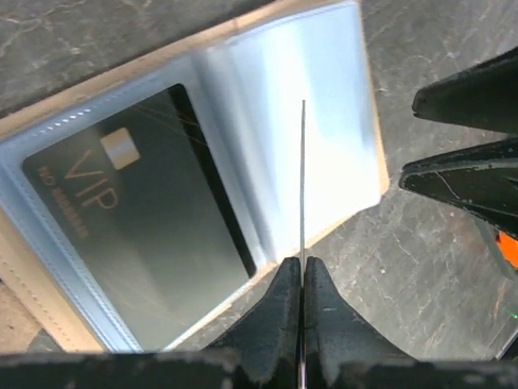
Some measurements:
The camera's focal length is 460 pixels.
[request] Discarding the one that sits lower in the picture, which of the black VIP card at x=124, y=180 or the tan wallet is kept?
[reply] The black VIP card.
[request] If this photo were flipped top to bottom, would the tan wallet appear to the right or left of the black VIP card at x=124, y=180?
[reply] Left.
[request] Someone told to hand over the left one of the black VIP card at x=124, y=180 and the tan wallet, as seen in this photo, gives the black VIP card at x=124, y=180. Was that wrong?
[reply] Yes.
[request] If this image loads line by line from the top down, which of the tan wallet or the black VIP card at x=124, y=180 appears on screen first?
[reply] The black VIP card.
